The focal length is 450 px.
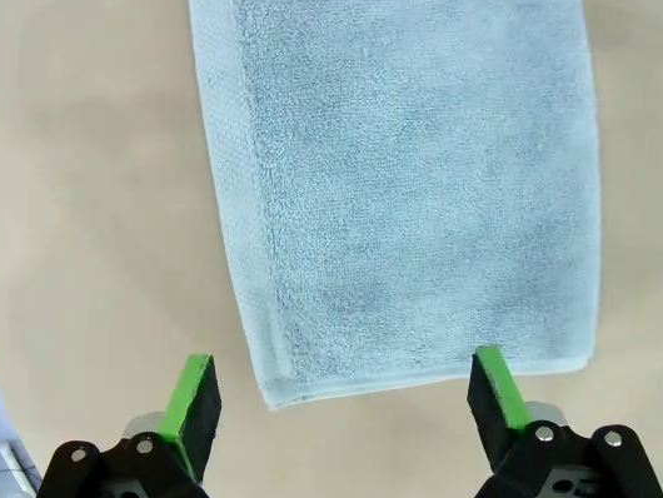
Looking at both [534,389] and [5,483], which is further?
[5,483]

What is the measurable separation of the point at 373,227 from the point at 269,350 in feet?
0.256

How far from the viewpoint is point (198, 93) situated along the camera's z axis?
7.22 inches

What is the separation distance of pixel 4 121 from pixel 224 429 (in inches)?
7.92

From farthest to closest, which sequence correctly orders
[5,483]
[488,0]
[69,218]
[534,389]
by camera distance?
[5,483]
[534,389]
[69,218]
[488,0]

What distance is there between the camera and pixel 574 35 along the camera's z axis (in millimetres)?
174

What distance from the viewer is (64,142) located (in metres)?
0.188

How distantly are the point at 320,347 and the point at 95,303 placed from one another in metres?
0.117

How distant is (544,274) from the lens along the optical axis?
0.670ft

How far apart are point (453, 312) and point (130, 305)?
157 mm

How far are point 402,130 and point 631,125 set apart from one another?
11.9 cm

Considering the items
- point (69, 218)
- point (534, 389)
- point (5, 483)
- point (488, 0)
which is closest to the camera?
point (488, 0)

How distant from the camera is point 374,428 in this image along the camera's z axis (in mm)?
227

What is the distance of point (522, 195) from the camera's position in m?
0.194

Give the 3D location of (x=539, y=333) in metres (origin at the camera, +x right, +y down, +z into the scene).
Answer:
(0.106, 0.044, 0.213)

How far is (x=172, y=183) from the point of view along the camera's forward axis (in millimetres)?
194

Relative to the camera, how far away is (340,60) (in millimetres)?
179

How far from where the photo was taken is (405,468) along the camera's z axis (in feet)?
0.772

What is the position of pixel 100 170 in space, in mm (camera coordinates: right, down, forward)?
(-108, -36, 192)

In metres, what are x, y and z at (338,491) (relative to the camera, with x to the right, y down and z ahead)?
(0.003, 0.141, 0.240)

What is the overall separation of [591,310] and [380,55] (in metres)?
0.165

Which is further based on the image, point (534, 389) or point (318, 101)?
point (534, 389)
